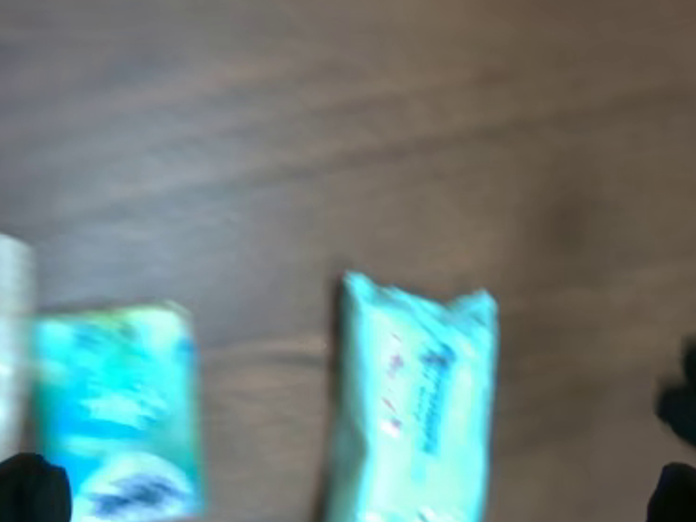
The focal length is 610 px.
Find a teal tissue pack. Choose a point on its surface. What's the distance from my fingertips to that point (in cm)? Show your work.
Where the fingertips would meet: at (346, 490), depth ≈ 9.5 cm
Teal tissue pack: at (419, 344), depth ≈ 26.3 cm
Ahead = object depth - fingertip depth = 26.3 - 9.5 = 16.8 cm
Right of the fingertips ≈ 2.9 cm
Down from the fingertips ≈ -0.3 cm
Straight-line distance = √(ahead² + right² + down²) = √(16.8² + 2.9² + (-0.3)²) = 17.1 cm
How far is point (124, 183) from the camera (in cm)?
23.1
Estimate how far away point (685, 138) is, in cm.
40.5
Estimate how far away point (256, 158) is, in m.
0.26
